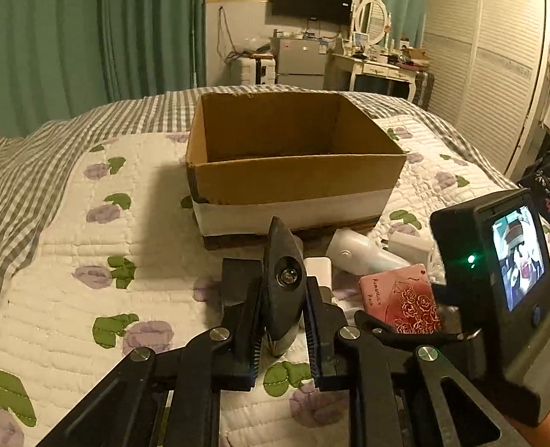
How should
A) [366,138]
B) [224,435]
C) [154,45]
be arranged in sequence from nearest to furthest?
[224,435], [366,138], [154,45]

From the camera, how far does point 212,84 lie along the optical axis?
200.5 cm

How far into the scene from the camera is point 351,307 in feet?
0.78

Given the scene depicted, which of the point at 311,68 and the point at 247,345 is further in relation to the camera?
the point at 311,68

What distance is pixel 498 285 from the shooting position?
7.5cm

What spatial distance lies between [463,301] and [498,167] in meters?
2.49

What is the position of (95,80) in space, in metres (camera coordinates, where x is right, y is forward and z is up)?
(-1.436, 1.451, 1.120)

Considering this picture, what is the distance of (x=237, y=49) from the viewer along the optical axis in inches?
72.20

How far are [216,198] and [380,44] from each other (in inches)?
104.21

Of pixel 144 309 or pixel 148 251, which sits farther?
pixel 148 251

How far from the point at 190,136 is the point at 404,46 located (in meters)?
2.83

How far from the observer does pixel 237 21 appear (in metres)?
1.67

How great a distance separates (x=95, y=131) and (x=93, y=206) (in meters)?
0.24

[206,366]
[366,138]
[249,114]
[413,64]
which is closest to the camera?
[206,366]

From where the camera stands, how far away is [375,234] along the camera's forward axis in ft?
1.03

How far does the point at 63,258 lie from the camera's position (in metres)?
0.21

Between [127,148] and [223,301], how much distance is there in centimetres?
33.1

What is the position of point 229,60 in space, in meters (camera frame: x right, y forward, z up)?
(-0.390, 1.848, 1.370)

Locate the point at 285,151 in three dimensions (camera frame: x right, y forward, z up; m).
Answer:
(0.017, 0.413, 0.117)

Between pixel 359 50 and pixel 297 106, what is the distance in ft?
6.77

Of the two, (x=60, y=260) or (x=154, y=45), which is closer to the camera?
(x=60, y=260)

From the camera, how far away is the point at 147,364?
0.06m

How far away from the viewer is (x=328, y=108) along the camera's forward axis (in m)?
0.37
